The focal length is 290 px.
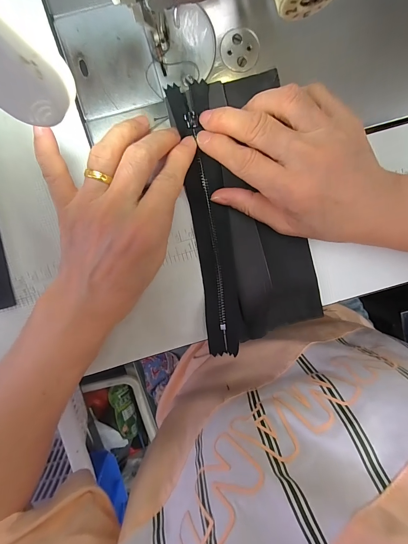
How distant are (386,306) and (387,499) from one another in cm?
44.8

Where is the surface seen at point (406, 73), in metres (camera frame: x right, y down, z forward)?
(0.169, -0.166, 0.238)

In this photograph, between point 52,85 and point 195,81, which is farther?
point 195,81

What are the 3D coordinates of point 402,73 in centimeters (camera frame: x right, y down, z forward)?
(16.7, -16.7, 23.9)

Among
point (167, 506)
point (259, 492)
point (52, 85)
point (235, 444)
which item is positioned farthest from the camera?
point (167, 506)

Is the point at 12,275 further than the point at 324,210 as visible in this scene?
Yes

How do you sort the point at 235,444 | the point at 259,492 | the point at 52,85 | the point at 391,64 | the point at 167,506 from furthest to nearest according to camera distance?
the point at 391,64
the point at 167,506
the point at 235,444
the point at 259,492
the point at 52,85

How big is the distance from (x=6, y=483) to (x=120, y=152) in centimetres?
23.5

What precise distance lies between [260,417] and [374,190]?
0.166 metres

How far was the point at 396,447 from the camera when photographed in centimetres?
16.3

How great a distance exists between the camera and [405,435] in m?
0.164

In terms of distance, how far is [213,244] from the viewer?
8.42 inches

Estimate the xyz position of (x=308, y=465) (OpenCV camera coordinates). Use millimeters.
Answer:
(62, 114, 168)

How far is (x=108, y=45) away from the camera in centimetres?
18.9

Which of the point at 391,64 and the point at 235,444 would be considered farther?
the point at 391,64

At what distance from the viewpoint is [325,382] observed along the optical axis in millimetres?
208

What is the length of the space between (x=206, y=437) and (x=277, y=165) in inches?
7.54

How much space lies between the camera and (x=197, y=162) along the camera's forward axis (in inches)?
7.93

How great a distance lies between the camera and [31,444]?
20.2 centimetres

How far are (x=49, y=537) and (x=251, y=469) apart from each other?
0.499ft

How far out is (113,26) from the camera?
0.187 meters

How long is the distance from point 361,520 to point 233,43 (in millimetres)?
290

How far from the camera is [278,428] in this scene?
0.609ft
